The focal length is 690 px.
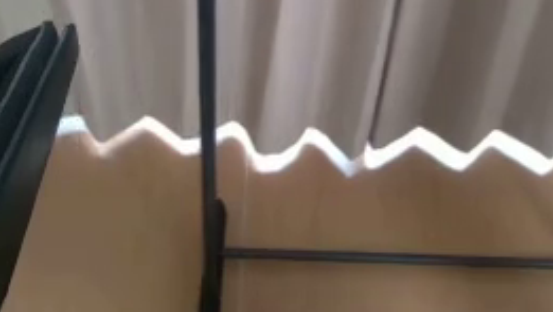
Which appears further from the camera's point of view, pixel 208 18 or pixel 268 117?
pixel 268 117

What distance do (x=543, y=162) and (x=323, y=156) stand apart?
0.498 metres

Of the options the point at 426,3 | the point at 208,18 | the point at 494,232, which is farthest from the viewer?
the point at 494,232

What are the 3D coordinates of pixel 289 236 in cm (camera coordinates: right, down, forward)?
(2.5, 15.8, 141.8)

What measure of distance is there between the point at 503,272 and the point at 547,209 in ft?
0.675

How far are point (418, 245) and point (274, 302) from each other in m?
0.319

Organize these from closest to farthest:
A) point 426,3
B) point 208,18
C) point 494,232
point 208,18
point 426,3
point 494,232

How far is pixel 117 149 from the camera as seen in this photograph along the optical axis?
5.063 ft

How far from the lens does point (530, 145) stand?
5.081 ft

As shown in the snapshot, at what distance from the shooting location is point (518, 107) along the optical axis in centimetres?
148.5

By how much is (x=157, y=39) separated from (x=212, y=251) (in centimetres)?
41.3

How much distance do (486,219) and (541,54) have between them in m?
0.361

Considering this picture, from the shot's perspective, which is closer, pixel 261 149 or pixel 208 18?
pixel 208 18

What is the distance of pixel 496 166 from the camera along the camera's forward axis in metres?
1.561

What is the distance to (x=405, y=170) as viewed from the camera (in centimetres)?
154.0

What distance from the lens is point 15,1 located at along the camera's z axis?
1.275 metres

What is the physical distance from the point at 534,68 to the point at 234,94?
0.618 meters

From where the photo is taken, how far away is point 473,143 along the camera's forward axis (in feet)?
4.997

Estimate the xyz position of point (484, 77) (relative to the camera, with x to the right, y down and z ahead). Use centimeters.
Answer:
(41.5, -15.9, 137.4)

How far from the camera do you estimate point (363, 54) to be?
1304 millimetres

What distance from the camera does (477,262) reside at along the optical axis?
1.389 meters

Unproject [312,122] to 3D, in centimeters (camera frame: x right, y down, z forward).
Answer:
(7.8, -7.7, 150.7)

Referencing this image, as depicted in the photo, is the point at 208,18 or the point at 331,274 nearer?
the point at 208,18
